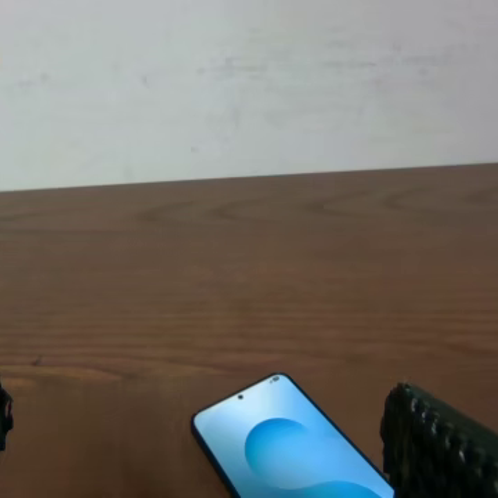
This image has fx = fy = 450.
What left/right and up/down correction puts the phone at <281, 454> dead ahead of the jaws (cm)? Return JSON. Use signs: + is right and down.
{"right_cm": 5, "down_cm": 14}
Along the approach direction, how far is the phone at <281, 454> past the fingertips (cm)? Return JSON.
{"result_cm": 11}
